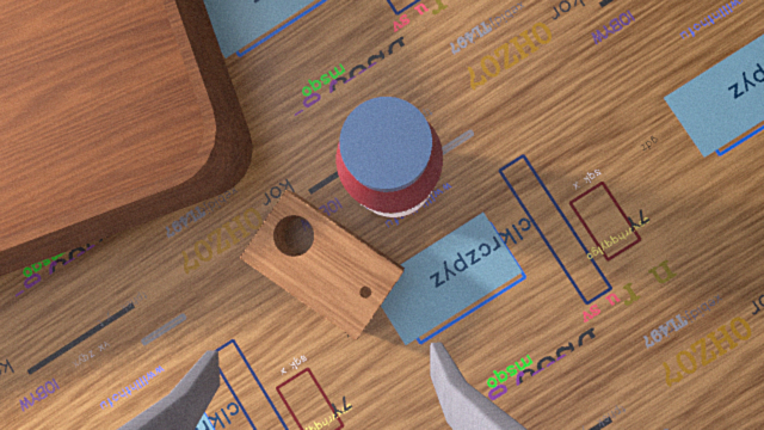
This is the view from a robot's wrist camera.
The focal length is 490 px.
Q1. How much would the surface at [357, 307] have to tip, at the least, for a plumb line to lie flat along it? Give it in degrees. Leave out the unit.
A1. 90

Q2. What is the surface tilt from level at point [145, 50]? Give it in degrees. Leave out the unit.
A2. 0

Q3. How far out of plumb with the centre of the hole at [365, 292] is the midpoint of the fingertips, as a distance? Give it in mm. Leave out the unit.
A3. 14

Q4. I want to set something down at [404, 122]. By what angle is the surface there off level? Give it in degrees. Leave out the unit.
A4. 0

